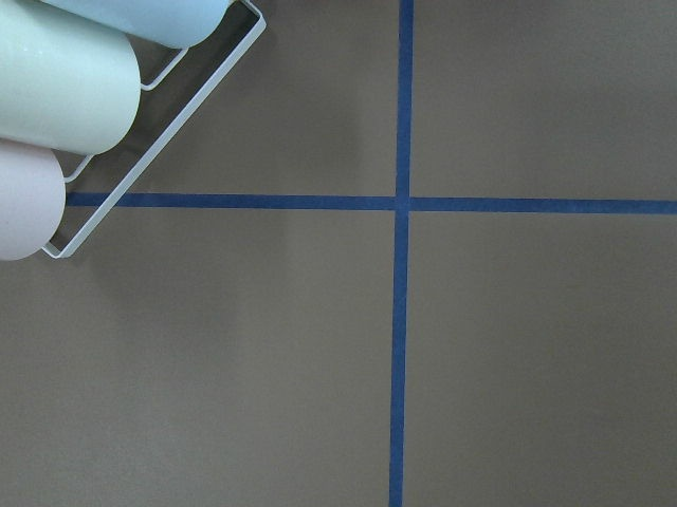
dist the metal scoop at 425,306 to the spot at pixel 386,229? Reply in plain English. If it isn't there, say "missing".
missing
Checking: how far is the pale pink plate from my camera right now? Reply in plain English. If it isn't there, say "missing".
missing
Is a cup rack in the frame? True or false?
True.
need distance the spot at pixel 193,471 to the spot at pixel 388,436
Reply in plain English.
The direct distance between the spot at pixel 193,471 and the spot at pixel 388,436 works out to 5.8 inches.
